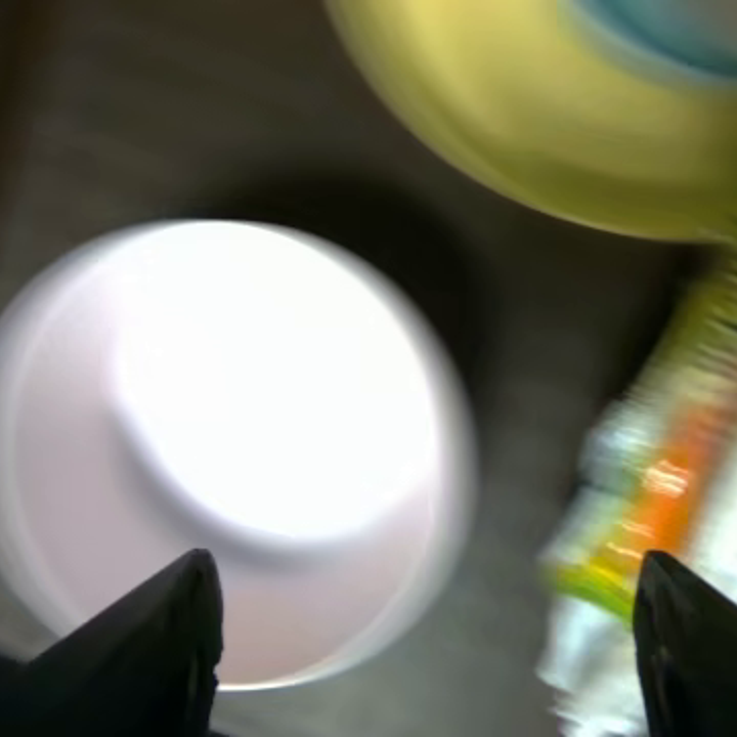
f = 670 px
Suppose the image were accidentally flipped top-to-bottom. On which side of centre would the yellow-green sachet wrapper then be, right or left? right
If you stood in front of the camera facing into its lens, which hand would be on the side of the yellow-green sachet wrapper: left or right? left
